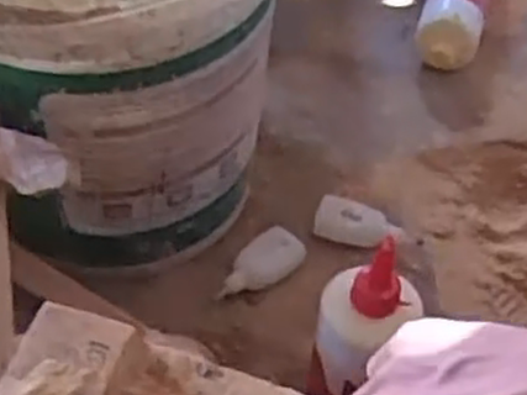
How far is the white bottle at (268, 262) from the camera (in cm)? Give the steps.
Edge pixels: (221, 298), (296, 236)
Actual size ~ 8.6 cm
Size in pixels = sqrt((296 - 221)**2 + (298 - 236)**2) = 97 px
Focal length ~ 930 px
Distance from the camera = focal length * actual size / size in pixels = 930 * 8.6 / 97 = 82.5 cm
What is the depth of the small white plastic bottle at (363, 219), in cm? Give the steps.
Edge pixels: (315, 212), (403, 236)
Actual size ~ 8.4 cm
Size in pixels = sqrt((403 - 315)**2 + (236 - 212)**2) = 91 px
Distance from the camera = focal length * actual size / size in pixels = 930 * 8.4 / 91 = 85.8 cm
